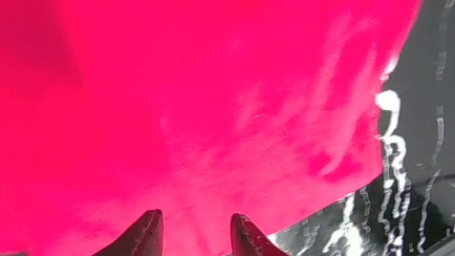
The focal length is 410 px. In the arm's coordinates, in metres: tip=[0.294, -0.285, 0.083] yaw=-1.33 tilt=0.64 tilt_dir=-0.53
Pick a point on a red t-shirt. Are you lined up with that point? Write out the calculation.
Red t-shirt: pixel (124, 67)
Spot straight below the gripper: (148, 174)
Offset right in the image ≈ -0.007 m
Offset up in the image ≈ 0.048 m
Image right, in the arm's axes = (cos(yaw), sin(yaw)) = (cos(-1.33), sin(-1.33)) = (0.238, -0.971)
Image up, in the arm's axes = (-sin(yaw), cos(yaw)) = (0.971, 0.238)
Move = offset right * image right + offset up * image up = -0.007 * (0.238, -0.971) + 0.048 * (0.971, 0.238) = (0.045, 0.018) m
Target = tip + move = (0.294, -0.285) + (0.045, 0.018) = (0.339, -0.267) m
Length of the move = sqrt(0.045^2 + 0.018^2) = 0.048 m
Lined up (within 0.02 m)? 0.048 >= 0.02, so no
